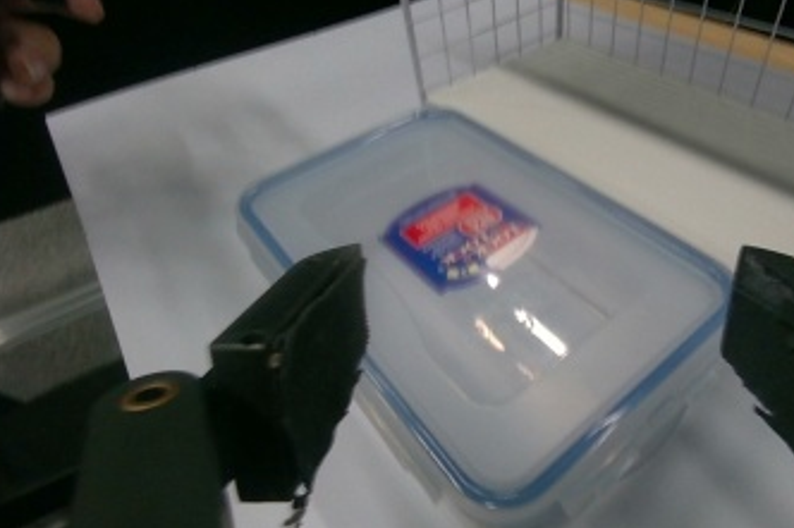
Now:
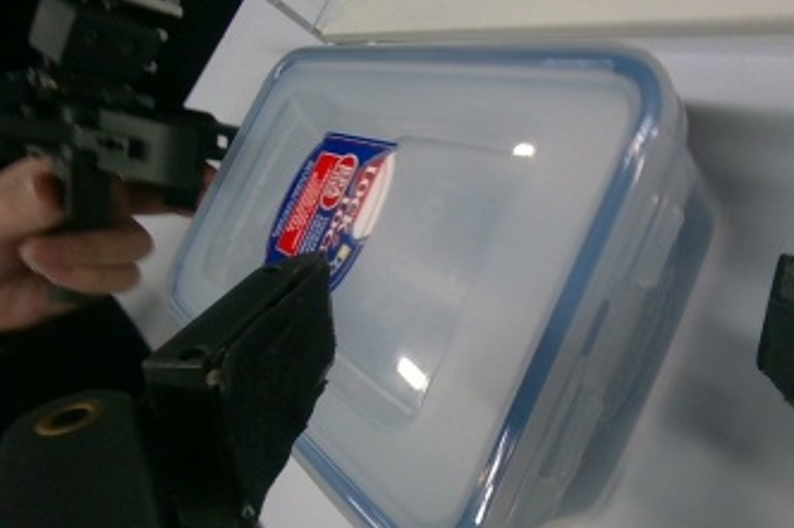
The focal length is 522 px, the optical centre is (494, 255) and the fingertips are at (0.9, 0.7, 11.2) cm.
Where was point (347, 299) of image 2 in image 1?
[467, 303]
